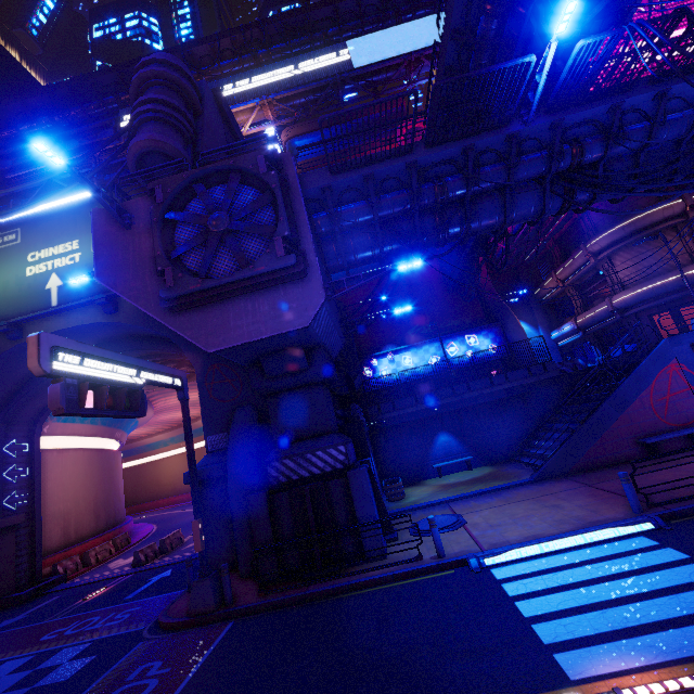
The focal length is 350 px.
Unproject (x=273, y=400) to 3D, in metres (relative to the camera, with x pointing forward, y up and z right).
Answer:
(12.94, -2.00, -2.73)

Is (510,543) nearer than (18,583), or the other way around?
(510,543)

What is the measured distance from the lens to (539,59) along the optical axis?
40.4 feet

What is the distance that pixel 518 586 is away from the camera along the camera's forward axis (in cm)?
766

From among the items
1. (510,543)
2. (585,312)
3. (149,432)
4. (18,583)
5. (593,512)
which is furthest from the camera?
(149,432)

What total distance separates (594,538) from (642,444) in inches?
357

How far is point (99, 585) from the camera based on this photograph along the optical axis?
16.8m

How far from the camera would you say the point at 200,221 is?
1058 cm

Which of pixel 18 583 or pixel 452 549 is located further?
pixel 18 583

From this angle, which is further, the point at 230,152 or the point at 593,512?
the point at 230,152

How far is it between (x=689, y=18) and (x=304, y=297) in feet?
41.6

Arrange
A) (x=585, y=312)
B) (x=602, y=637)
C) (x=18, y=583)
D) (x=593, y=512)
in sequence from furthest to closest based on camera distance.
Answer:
(x=585, y=312)
(x=18, y=583)
(x=593, y=512)
(x=602, y=637)

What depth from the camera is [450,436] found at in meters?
22.0

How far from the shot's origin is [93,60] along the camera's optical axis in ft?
248

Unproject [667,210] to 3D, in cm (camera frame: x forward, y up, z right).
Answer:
(2273, 892, 2099)

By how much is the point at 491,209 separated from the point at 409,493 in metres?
14.4

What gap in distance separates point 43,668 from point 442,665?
35.7ft

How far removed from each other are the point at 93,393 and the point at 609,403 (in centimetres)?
1922

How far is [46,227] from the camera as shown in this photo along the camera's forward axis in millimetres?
17688

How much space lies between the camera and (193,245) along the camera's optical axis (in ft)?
34.7

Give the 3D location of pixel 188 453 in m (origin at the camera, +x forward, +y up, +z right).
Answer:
(11.29, -3.47, -5.17)

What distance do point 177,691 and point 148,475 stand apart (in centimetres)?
6109

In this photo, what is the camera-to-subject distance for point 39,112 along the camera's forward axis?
39375 mm
